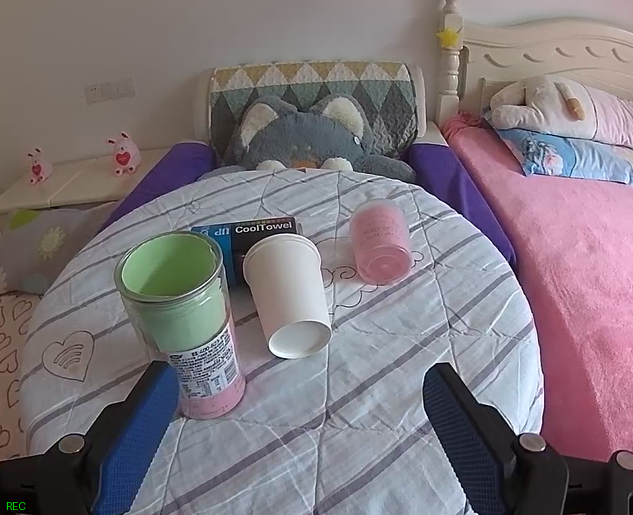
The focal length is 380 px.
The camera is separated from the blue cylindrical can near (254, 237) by 361 mm.
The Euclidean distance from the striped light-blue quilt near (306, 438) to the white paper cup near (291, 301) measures 108 mm.
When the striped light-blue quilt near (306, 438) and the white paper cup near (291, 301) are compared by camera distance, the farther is the white paper cup.
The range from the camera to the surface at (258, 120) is 1062 mm.
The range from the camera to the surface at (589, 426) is 396 mm.
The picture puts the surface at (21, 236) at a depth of 1034 mm.
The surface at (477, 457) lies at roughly 74 mm from the camera.
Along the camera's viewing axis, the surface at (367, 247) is 363 mm out.
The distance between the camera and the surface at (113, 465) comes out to 64 mm.
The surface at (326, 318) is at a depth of 300 mm.
